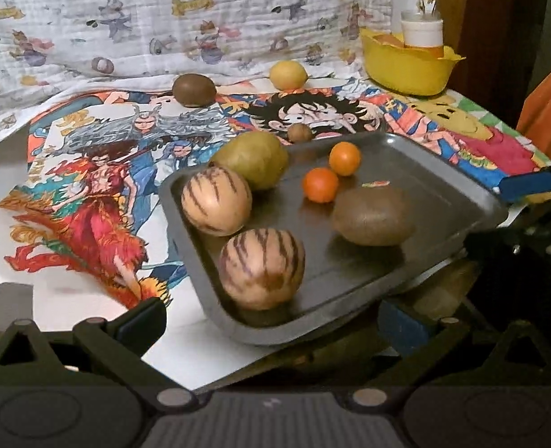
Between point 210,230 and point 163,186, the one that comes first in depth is point 210,230.
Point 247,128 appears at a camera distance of 41 centimetres.
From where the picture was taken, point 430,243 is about 27 centimetres away.
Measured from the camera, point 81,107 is 41 centimetres away.
